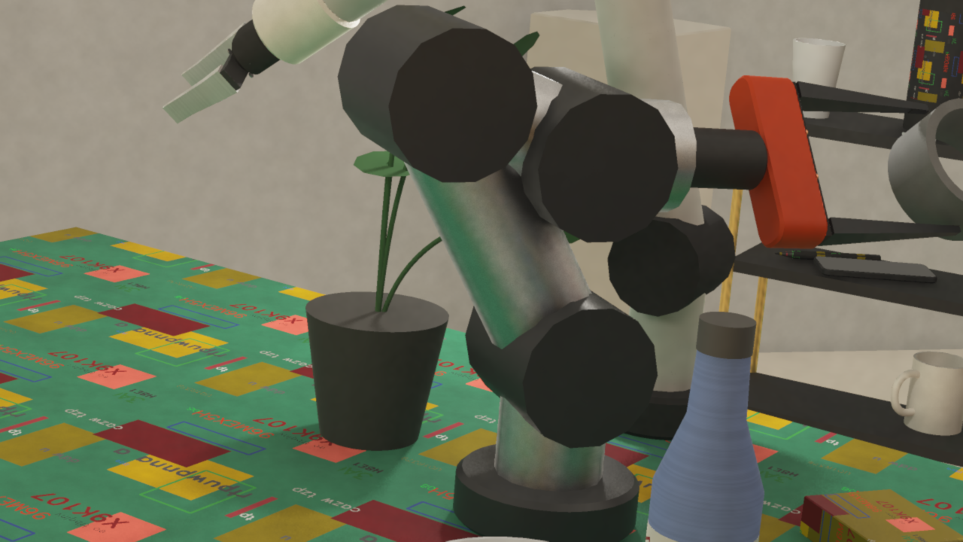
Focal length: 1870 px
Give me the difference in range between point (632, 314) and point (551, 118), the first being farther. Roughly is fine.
0.3 m.

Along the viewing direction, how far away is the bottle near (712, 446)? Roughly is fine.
1.0 m.

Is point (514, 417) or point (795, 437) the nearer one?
Point (514, 417).

